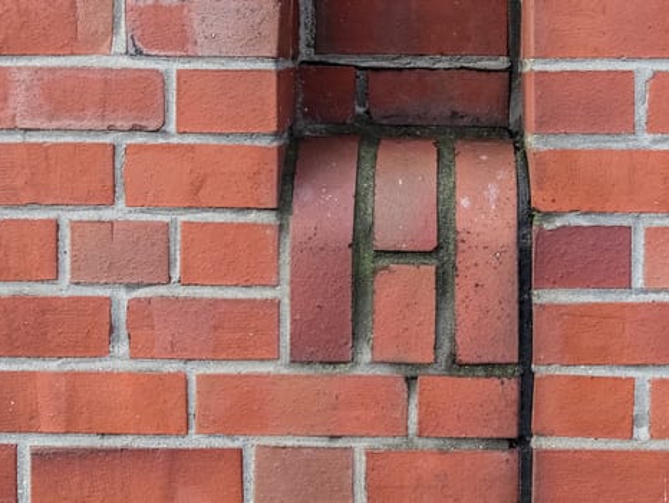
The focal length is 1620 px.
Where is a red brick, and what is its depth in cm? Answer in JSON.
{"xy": [323, 250], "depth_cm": 178.3}
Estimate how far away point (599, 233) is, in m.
1.79
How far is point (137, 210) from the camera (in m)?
1.79
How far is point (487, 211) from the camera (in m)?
1.78
